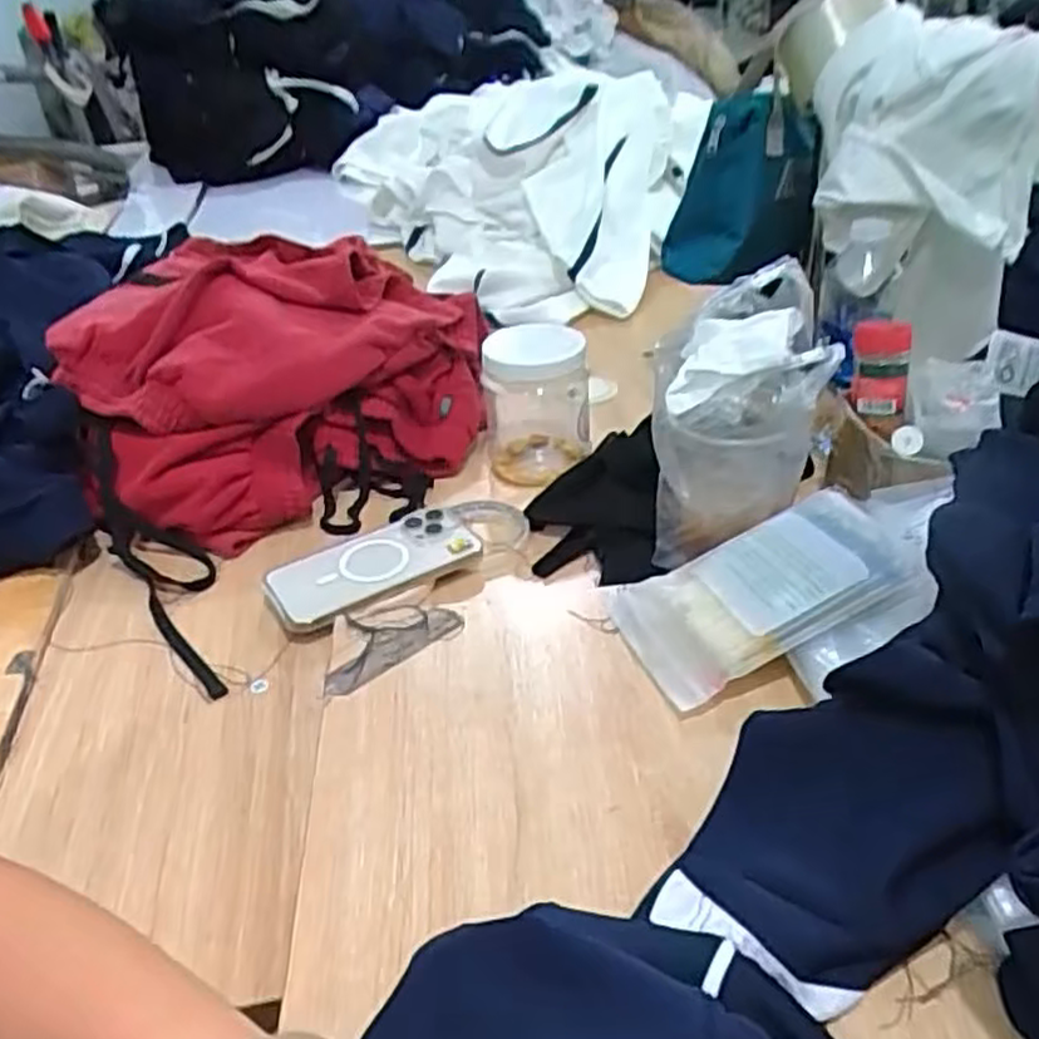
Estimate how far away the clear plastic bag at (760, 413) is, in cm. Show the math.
Opposite edges: (792, 258), (656, 566)
Actual size ≈ 23.7 cm
Size in the image = √((792 − 656)² + (566 − 258)²) = 337 px
Focal length ≈ 870 px
Distance from the camera = focal length × actual size / size in the image = 870 × 23.7 / 337 = 61.2 cm
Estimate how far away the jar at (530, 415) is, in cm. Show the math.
Opposite edges: (532, 323), (540, 488)
Actual size ≈ 15.4 cm
Size in the image = √((540 − 532)² + (488 − 323)²) = 165 px
Distance from the camera = focal length × actual size / size in the image = 870 × 15.4 / 165 = 81.2 cm
